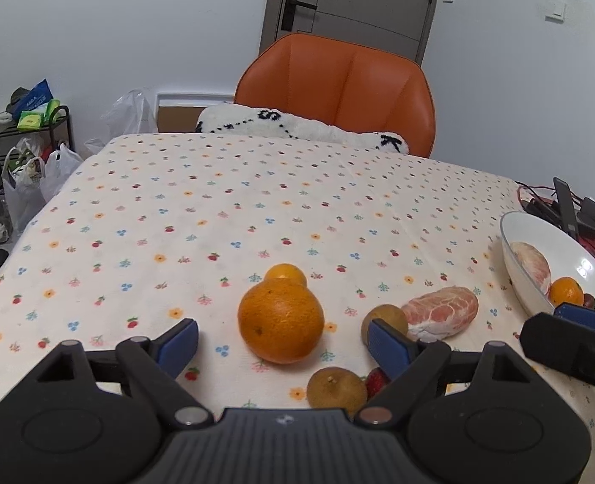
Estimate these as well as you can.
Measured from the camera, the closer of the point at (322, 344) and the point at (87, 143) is the point at (322, 344).
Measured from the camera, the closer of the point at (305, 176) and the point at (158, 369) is the point at (158, 369).
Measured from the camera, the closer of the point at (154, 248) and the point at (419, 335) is the point at (419, 335).
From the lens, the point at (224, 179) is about 0.293m away.
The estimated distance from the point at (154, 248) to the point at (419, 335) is 0.181m.
